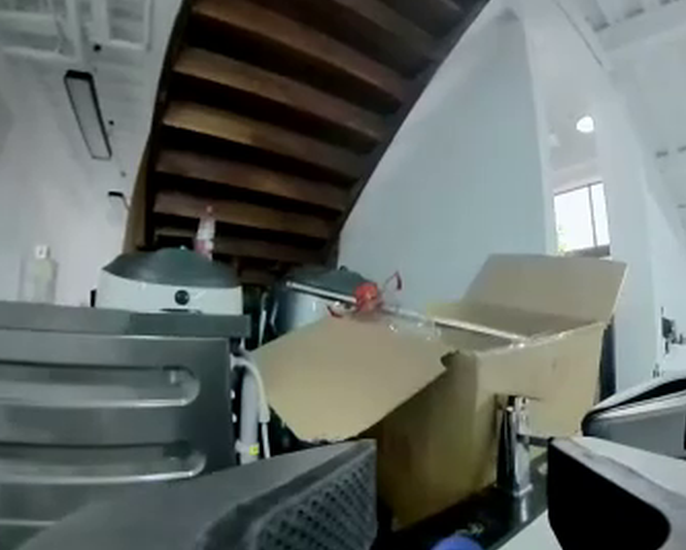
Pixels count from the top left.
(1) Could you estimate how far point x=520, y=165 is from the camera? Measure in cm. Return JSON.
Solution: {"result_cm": 109.3}
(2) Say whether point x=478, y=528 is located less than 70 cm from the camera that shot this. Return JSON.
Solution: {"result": true}
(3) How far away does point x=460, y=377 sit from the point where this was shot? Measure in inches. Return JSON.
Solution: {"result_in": 17.6}
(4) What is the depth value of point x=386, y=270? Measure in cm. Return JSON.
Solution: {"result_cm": 184.5}
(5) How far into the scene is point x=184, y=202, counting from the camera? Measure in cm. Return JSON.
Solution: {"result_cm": 197.9}
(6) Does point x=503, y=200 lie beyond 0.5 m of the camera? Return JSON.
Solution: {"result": true}
